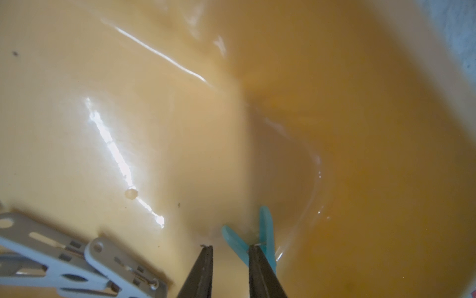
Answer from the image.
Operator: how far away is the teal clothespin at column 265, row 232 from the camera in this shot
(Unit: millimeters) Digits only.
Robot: 108
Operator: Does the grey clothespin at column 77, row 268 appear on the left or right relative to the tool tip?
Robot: left
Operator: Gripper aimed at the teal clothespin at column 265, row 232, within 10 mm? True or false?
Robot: false
